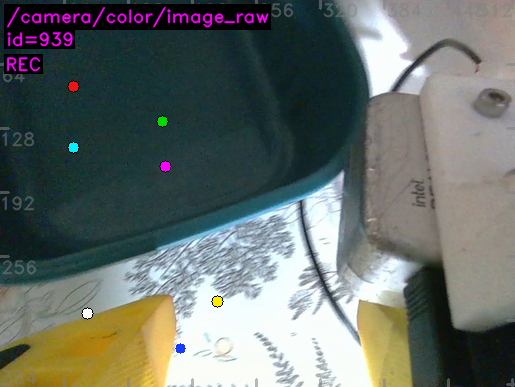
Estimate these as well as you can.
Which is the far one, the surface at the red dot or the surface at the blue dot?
surface at the red dot
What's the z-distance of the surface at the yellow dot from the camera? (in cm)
14.9
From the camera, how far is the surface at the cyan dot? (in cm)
15.4
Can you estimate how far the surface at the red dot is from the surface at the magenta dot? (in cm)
6.6
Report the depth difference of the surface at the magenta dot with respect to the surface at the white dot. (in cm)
2.2
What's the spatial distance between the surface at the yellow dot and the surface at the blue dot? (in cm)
2.5
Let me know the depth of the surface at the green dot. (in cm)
16.6
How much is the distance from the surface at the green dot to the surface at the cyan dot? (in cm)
4.5
